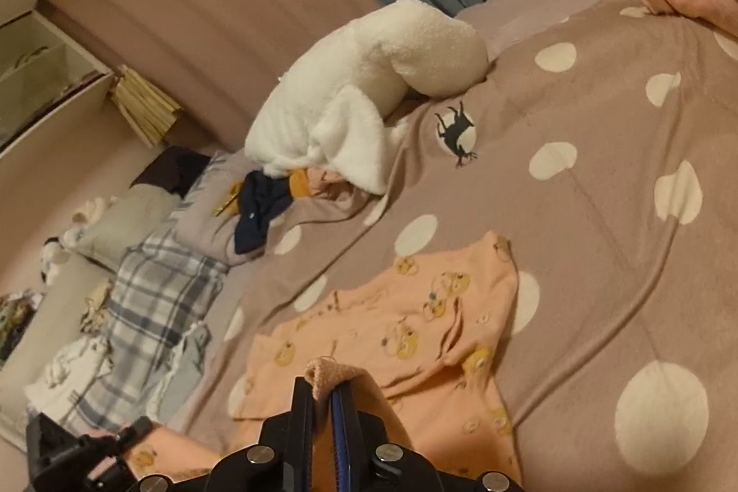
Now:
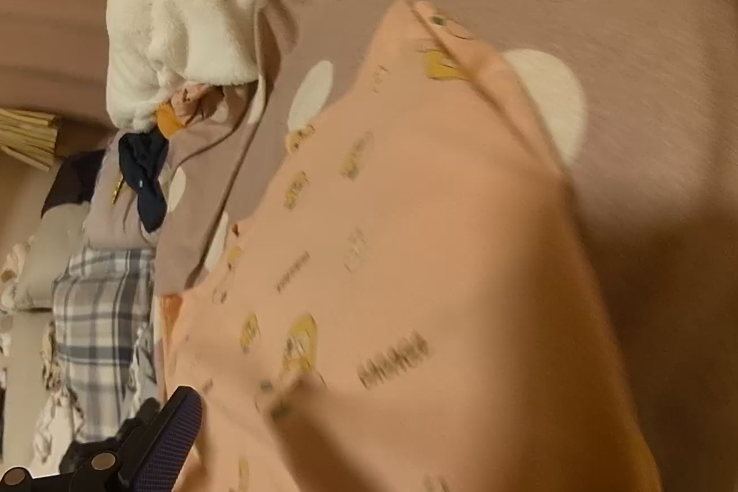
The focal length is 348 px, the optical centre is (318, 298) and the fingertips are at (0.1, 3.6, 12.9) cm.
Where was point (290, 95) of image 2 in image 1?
[402, 224]
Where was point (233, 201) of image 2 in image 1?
[334, 271]
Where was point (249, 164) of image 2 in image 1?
[356, 252]
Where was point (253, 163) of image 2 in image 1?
[360, 254]
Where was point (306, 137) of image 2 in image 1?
[409, 267]
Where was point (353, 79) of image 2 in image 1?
[450, 246]
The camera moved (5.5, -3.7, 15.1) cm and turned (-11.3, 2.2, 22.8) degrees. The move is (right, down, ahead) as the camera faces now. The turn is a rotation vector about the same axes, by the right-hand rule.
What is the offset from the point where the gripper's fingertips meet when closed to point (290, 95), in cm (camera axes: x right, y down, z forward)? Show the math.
In image 1: (402, 224)
Lens distortion: too large to triangulate
Estimated depth ≈ 26.1 cm
Right of the camera ≈ -2.4 cm
Down from the camera ≈ -17.3 cm
From the fingertips = (right, down, depth) - fingertips = (-2.4, -17.3, 26.1) - (0.1, 3.6, 12.9) = (-2.5, -20.9, 13.2) cm
Would the fingertips close on that exact spot? no
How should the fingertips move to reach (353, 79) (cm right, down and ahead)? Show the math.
In image 1: (450, 246)
Lens distortion: too large to triangulate
Estimated depth ≈ 18.1 cm
Right of the camera ≈ 2.1 cm
Down from the camera ≈ -13.4 cm
From the fingertips = (right, down, depth) - fingertips = (2.1, -13.4, 18.1) - (0.1, 3.6, 12.9) = (2.0, -17.0, 5.2) cm
Would the fingertips close on that exact spot? no
